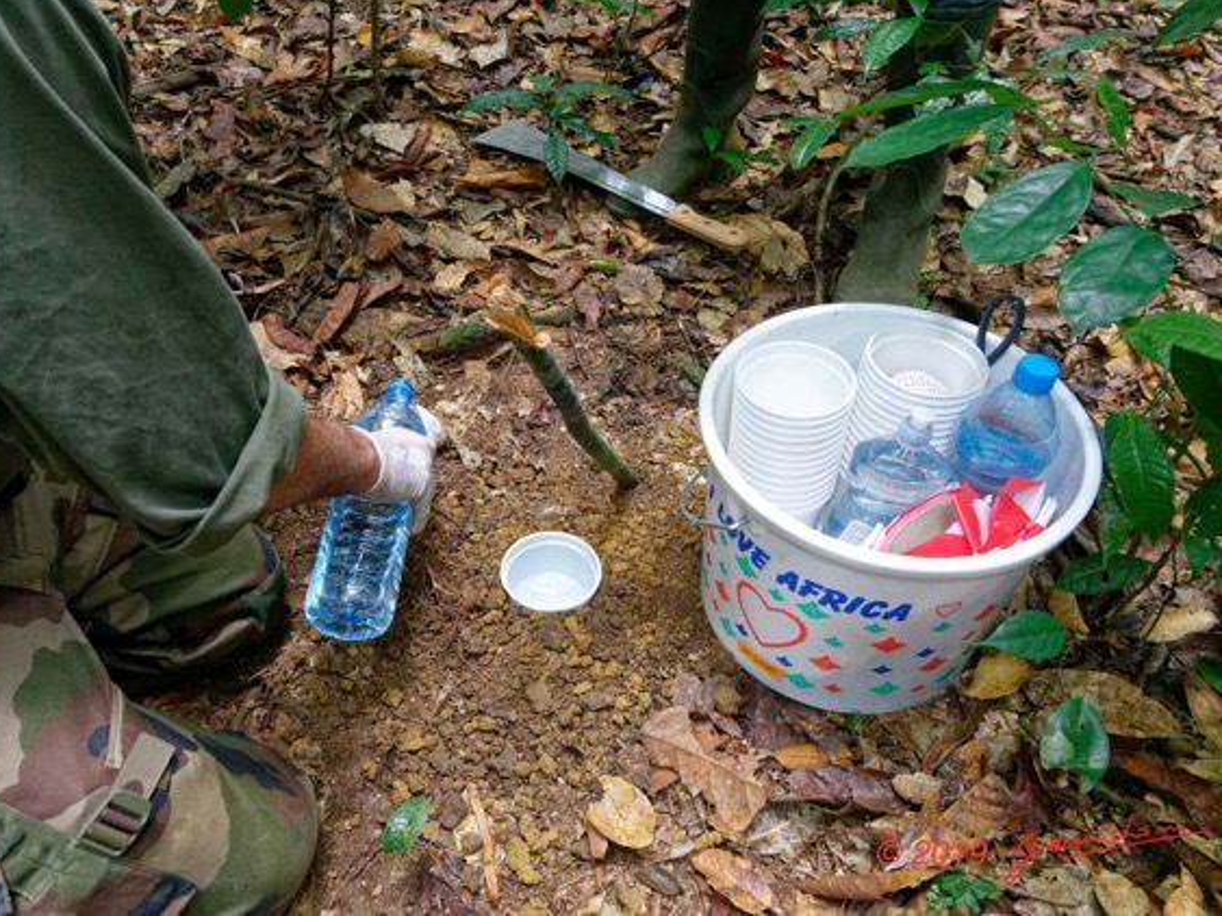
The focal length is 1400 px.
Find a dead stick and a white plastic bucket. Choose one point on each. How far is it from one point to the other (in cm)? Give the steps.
Dead stick: pixel (487, 845), depth ≈ 117.8 cm
White plastic bucket: pixel (847, 587), depth ≈ 109.4 cm
Offset across the image ≈ 36.3 cm
Depth offset = 117.8 - 109.4 = 8.4 cm
Distance = sqrt(offset across the image^2 + depth offset^2) = sqrt(36.3^2 + 8.4^2) = 37.3 cm
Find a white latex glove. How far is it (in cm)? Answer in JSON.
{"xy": [406, 467], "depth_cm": 128.1}
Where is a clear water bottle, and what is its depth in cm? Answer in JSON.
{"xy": [363, 543], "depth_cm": 138.5}
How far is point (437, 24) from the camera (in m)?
1.983
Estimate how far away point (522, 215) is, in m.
1.696
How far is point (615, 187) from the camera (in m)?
1.672
